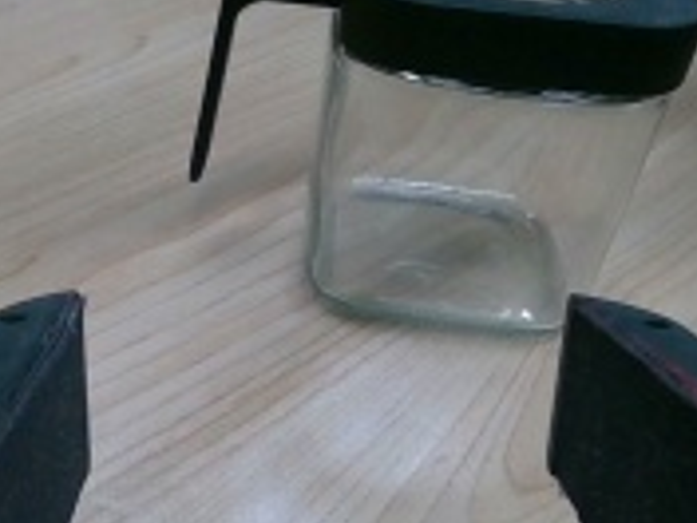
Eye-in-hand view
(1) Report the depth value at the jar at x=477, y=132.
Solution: 7.3 inches.
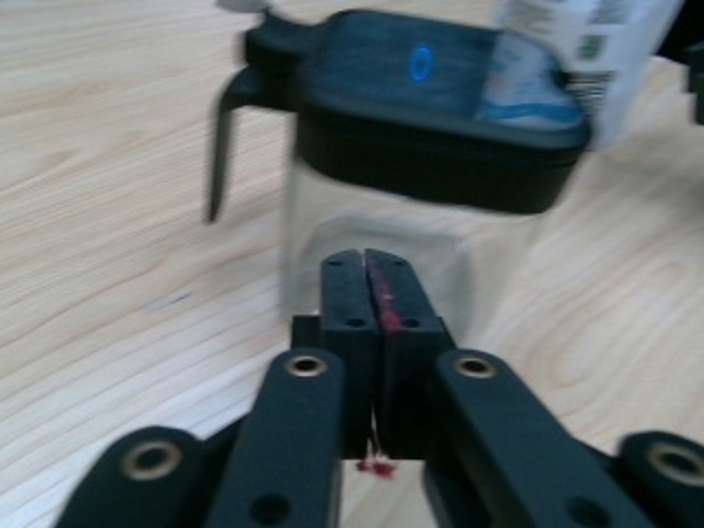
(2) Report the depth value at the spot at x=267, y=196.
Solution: 8.6 inches.
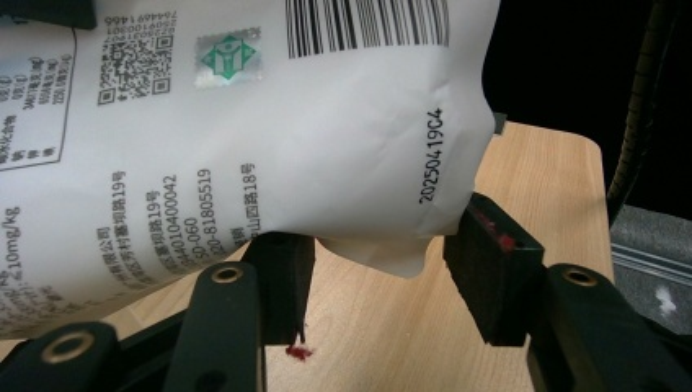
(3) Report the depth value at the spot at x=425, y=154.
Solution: 2.5 inches.
